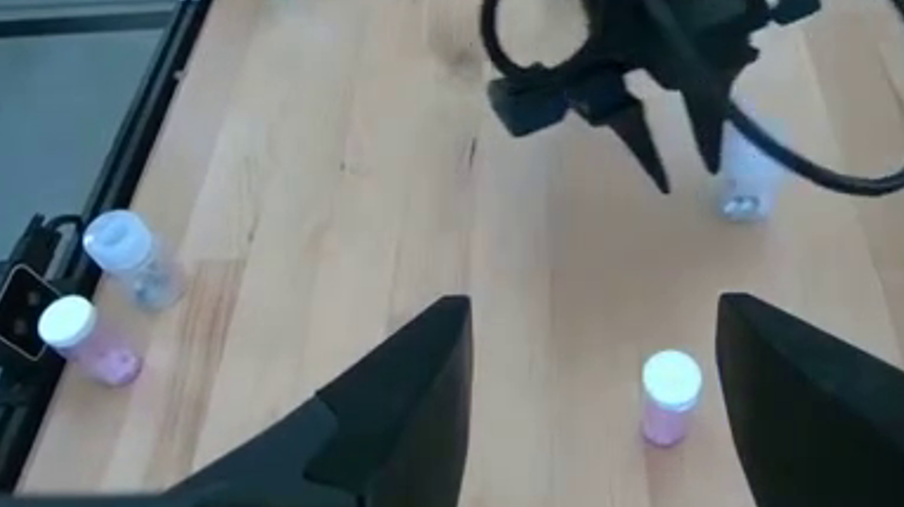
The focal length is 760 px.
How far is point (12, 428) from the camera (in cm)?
41.3
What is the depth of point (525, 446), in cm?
38.9
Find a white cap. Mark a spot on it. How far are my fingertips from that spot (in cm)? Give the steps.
Where the fingertips would meet: pixel (602, 325), depth: about 10.9 cm
White cap: pixel (673, 371), depth: about 34.5 cm
Forward = object depth - fingertip depth = 34.5 - 10.9 = 23.6 cm
Right of the fingertips: about 5.5 cm
Down from the fingertips: about 6.1 cm
Distance = sqrt(forward^2 + right^2 + down^2) = sqrt(23.6^2 + 5.5^2 + 6.1^2) = 25.0 cm
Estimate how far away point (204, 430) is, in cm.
40.8
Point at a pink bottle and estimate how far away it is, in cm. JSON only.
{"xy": [74, 331], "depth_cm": 38.5}
